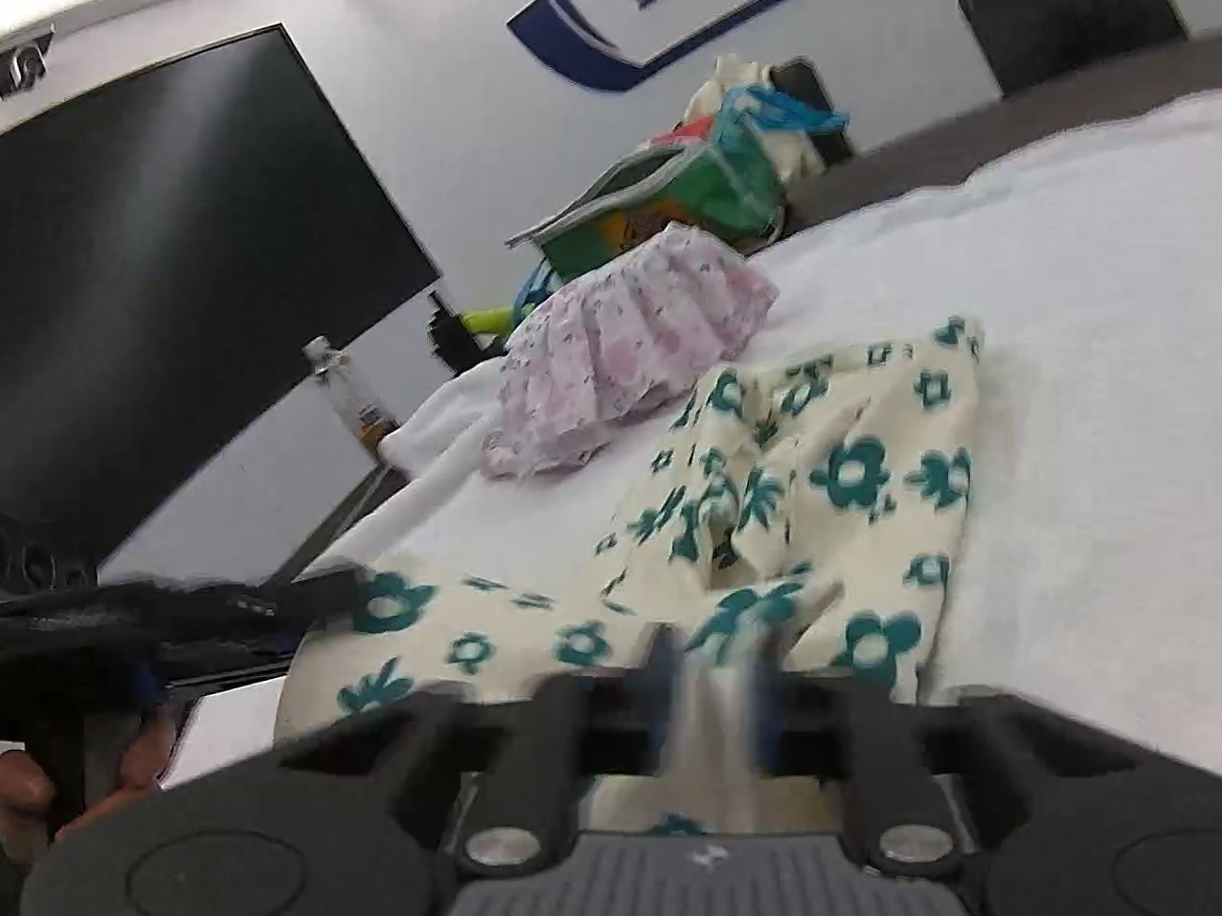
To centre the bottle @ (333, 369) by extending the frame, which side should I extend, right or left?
Left

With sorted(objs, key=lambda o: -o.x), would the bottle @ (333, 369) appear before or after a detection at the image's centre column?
After

